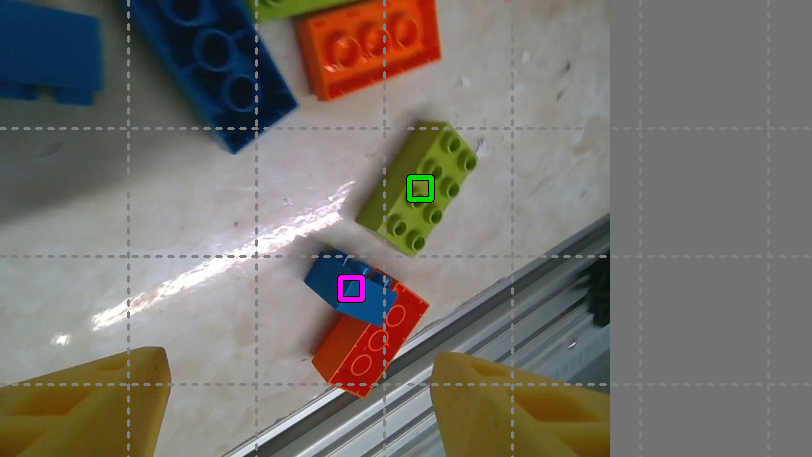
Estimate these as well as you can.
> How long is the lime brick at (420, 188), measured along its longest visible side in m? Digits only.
0.062
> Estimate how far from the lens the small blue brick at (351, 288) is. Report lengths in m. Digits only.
0.168
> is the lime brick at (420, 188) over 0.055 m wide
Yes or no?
no
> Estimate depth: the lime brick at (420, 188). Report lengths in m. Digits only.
0.184
